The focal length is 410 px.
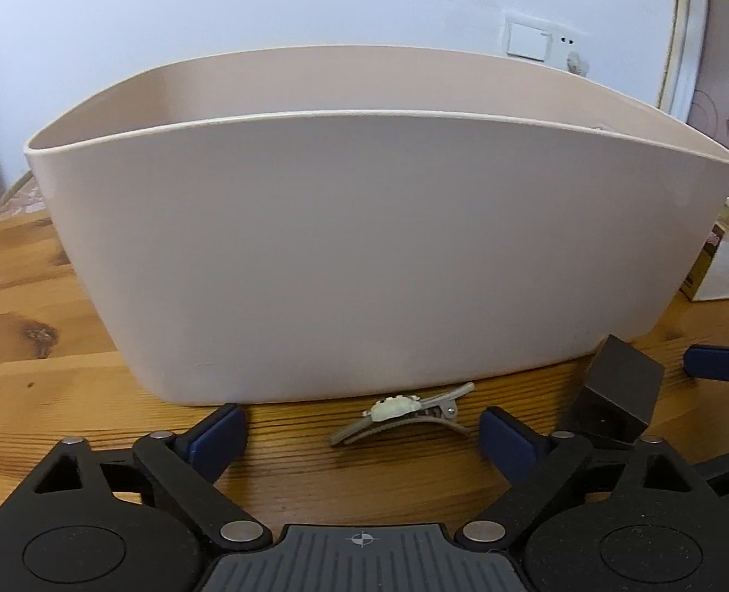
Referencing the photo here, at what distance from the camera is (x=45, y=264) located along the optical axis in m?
0.243

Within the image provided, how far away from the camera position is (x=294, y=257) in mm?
101

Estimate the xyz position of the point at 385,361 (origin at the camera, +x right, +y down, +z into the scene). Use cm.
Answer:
(0.7, 2.3, 14.1)

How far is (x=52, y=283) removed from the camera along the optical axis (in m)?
0.226

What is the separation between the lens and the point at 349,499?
0.438 ft

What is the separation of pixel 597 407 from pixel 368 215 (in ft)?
0.378

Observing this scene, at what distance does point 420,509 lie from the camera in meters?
0.131

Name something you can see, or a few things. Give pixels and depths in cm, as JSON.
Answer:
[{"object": "big beige bin", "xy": [365, 250], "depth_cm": 10.3}, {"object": "grey hair clip", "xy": [404, 419], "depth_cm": 14.5}]

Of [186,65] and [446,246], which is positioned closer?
[446,246]

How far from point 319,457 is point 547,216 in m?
0.116

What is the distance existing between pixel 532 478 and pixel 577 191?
0.076 metres

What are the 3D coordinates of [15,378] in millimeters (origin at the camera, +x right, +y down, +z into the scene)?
(-192, 43, 161)

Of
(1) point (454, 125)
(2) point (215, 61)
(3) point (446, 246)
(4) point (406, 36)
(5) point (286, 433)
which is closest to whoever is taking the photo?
(1) point (454, 125)

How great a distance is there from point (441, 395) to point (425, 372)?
0.011 m

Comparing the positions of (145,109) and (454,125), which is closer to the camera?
(454,125)

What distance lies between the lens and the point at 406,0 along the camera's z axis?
451 millimetres

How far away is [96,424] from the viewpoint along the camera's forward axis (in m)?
0.148

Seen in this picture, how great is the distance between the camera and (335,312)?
0.387ft
